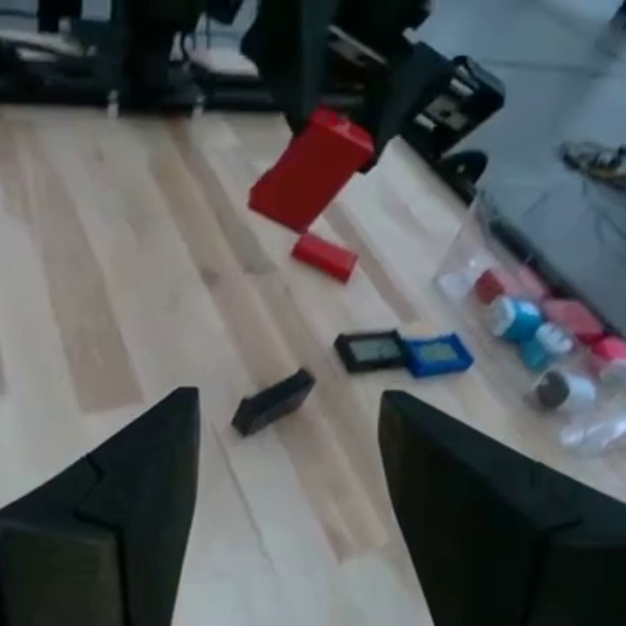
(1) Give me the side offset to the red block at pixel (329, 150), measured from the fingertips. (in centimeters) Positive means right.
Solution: 3.1
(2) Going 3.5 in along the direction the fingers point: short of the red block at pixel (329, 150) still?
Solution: yes
